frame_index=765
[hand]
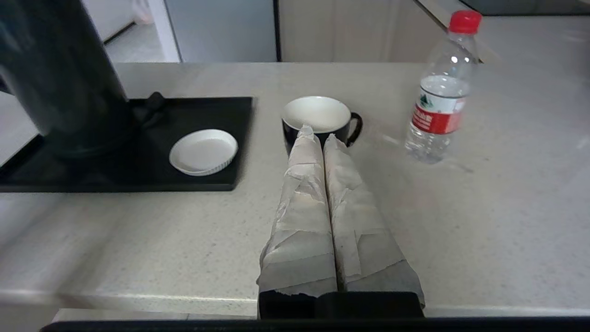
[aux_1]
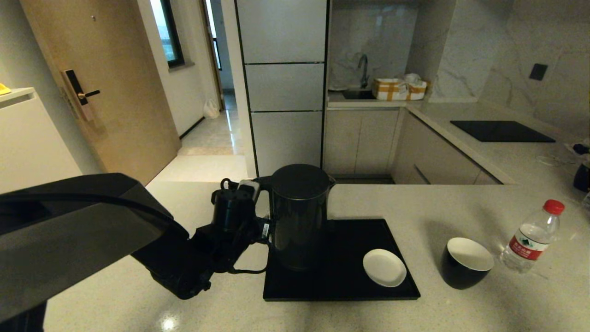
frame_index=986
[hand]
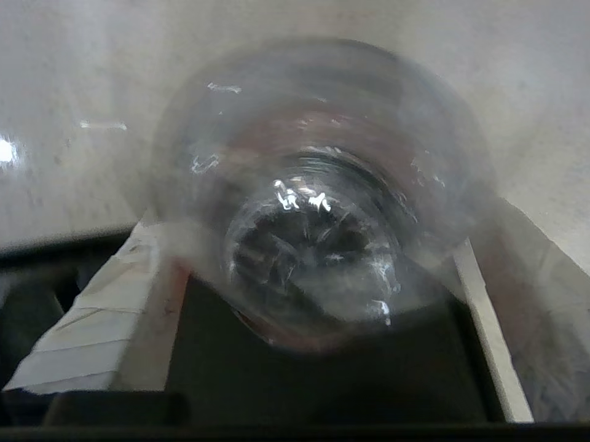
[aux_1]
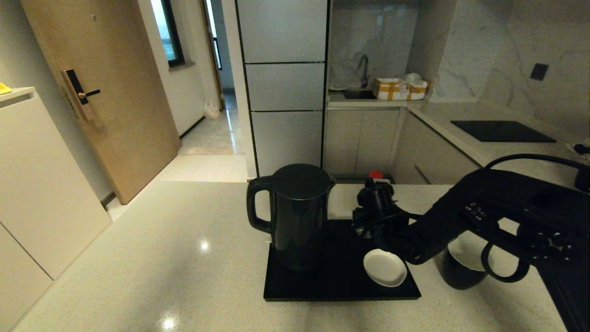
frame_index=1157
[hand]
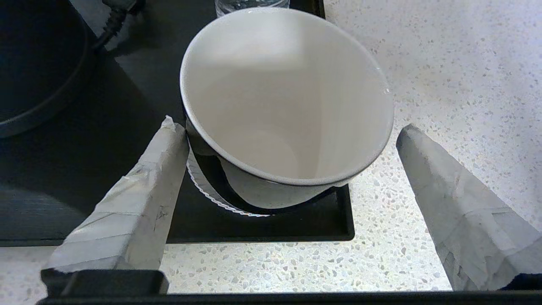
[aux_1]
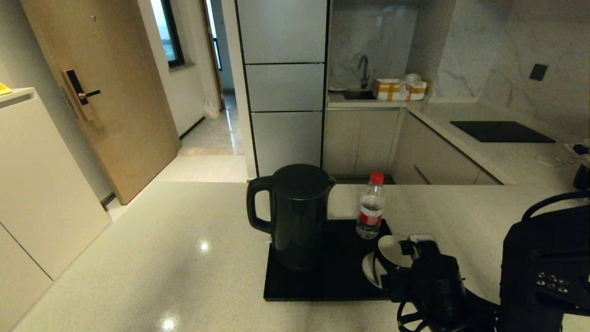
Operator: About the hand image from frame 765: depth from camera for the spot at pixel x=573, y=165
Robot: ~17.4 inches
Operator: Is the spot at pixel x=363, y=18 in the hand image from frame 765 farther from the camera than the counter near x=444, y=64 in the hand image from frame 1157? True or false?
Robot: true
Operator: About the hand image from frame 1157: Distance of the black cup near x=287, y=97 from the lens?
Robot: ~5.9 inches
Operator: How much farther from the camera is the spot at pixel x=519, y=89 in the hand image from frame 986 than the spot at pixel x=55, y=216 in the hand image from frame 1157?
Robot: 1.9 inches
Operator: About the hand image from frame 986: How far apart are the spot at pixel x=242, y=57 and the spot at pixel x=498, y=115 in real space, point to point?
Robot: ~6.0 inches
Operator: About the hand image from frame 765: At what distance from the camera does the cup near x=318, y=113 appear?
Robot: ~17.3 inches
